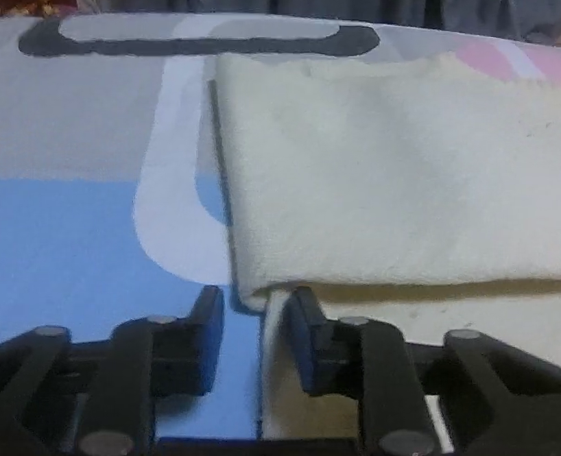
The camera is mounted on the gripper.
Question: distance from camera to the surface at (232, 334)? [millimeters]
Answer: 162

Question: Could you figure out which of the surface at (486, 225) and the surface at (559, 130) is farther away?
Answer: surface at (559, 130)

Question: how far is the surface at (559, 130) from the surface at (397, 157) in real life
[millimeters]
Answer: 118

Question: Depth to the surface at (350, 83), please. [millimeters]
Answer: 270

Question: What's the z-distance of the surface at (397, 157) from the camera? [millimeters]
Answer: 219

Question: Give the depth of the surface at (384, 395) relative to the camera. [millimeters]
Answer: 80

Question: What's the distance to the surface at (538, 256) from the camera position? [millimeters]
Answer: 187

